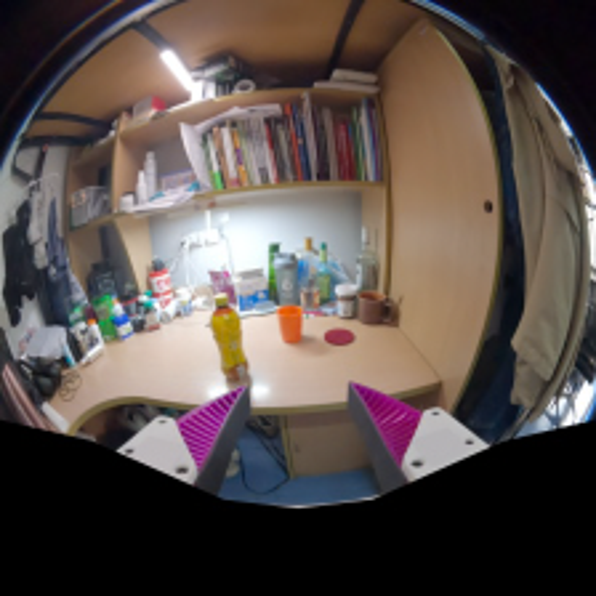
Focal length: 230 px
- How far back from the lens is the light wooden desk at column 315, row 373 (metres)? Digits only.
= 0.546
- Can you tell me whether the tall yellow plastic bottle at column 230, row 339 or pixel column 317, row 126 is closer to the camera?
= tall yellow plastic bottle at column 230, row 339
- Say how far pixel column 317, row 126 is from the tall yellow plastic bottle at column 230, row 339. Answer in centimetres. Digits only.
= 69.0
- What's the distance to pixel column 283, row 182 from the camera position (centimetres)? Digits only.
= 69.9
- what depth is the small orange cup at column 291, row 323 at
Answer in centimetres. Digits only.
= 66.6
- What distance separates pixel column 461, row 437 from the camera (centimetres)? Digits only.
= 6.1
